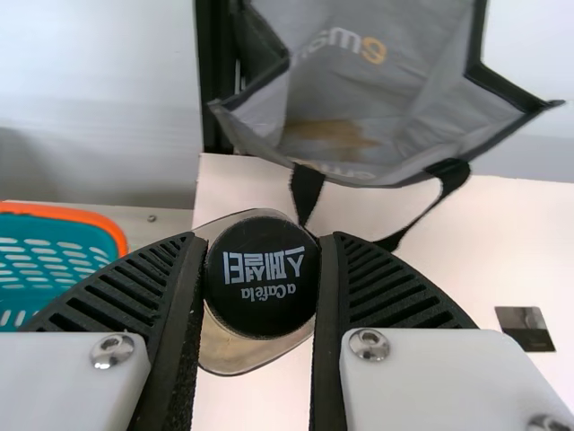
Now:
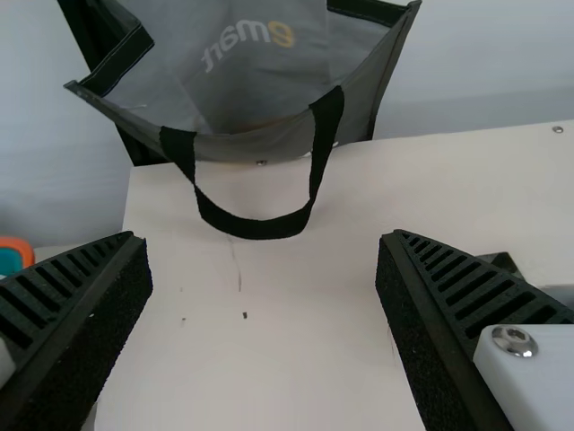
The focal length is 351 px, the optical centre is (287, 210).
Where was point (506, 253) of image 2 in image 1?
[536, 308]
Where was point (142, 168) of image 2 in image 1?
[213, 156]
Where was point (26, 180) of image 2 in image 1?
[69, 126]
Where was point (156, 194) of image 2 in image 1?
[225, 187]
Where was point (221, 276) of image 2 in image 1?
hidden
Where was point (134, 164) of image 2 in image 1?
[204, 149]
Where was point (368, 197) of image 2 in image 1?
[422, 230]
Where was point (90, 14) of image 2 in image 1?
[219, 14]
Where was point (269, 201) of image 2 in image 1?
[332, 216]
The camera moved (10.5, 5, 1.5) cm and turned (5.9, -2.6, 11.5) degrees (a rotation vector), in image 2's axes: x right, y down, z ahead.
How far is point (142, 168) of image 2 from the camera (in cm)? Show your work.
Match in image 1: (213, 156)
Lens distortion: small
With the camera's turn undone = (213, 156) rotated by (-5.9, 2.6, -11.5) degrees = (224, 207)
Shift in x = 224 - 142 = 82 px
Pixels from centre = 224 - 287 = -63 px
Depth = (focal length * move right - pixels from centre * move ahead) / shift = (351 * 10.5 - (-63) * 1.5) / 82 = (3685.5 - (-94.5)) / 82 = 3780 / 82 = 46.1 cm
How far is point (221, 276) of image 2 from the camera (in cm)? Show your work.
Match in image 1: hidden, so can't triangulate
Estimated depth ~ 36.4 cm
